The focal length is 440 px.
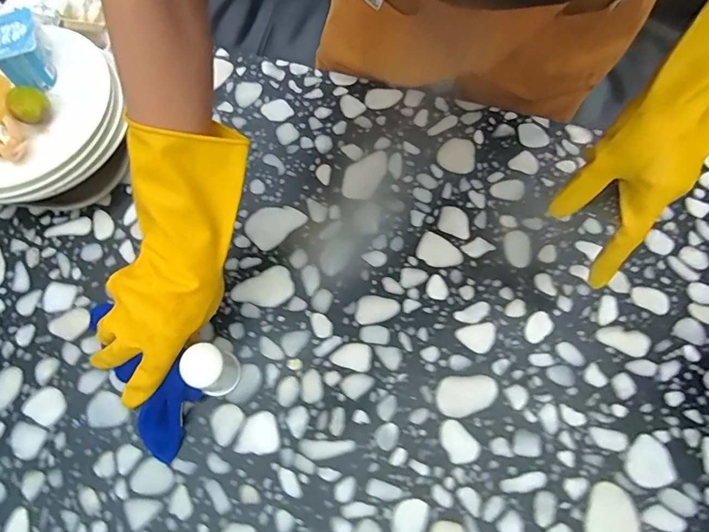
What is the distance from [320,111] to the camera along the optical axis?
1.828 ft

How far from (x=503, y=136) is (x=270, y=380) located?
395 mm

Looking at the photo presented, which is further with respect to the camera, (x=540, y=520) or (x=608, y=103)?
(x=608, y=103)

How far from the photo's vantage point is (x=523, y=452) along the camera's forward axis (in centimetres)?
42.7

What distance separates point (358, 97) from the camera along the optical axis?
561 millimetres

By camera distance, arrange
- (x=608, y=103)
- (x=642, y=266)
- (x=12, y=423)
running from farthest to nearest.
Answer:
(x=608, y=103), (x=642, y=266), (x=12, y=423)

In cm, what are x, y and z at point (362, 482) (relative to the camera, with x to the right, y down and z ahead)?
(0.6, 20.2, 40.6)

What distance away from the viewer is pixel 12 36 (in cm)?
42.6

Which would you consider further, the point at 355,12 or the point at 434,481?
the point at 355,12

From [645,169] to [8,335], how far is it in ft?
2.013

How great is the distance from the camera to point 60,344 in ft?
1.398

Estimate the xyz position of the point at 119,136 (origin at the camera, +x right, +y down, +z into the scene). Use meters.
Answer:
(-0.268, -0.147, 0.473)

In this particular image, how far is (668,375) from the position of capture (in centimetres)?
46.3

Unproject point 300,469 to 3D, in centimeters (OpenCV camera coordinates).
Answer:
(-5.2, 19.1, 40.4)

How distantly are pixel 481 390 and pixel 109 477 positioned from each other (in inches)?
14.47

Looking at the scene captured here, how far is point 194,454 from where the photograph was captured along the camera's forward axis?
400mm

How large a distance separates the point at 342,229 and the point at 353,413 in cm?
19.8

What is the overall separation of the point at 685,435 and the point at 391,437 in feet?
0.907

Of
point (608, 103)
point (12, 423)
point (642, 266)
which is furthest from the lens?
point (608, 103)

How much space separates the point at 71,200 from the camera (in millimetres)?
457

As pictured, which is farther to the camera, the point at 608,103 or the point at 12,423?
the point at 608,103

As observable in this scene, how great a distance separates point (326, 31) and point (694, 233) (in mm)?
485

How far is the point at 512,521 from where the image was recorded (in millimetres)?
405
